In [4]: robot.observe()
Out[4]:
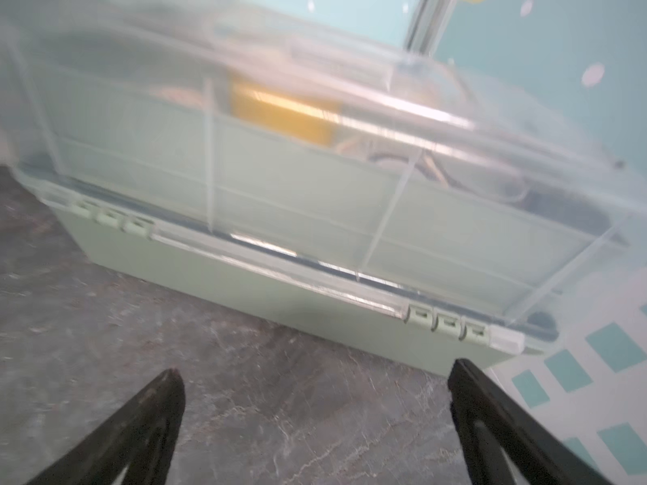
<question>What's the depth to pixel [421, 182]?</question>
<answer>around 6.3 inches</answer>
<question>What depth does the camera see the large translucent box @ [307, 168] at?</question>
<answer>around 6.4 inches</answer>
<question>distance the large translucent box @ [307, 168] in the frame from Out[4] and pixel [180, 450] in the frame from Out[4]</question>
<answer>around 8.3 inches</answer>
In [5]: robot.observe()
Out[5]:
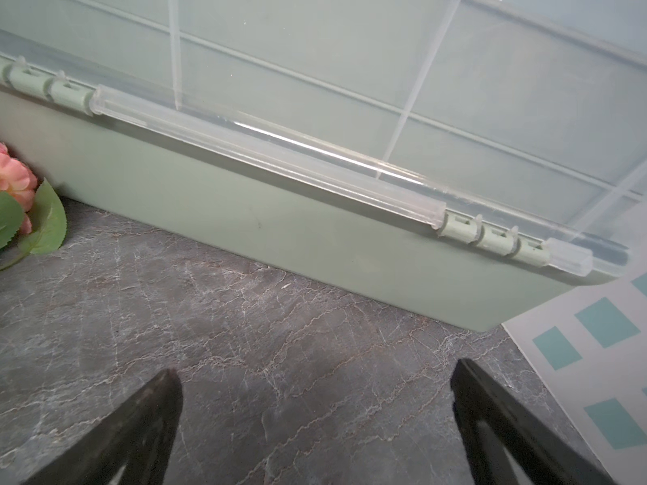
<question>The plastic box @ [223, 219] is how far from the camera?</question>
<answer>around 7.4 inches</answer>
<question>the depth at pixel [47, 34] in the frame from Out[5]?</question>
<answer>around 5.1 inches</answer>
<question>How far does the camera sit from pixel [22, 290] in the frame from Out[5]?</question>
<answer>around 6.5 inches</answer>
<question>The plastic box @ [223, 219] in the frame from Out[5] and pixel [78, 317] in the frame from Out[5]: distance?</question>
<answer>around 4.1 inches</answer>
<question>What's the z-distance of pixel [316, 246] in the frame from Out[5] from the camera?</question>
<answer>around 7.6 inches</answer>
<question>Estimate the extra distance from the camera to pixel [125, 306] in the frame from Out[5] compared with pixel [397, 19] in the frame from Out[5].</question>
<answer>around 2.6 inches</answer>
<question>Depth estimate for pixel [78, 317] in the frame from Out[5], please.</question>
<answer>around 6.5 inches</answer>
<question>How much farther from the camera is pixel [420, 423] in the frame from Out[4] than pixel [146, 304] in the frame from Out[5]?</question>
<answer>2.8 inches</answer>
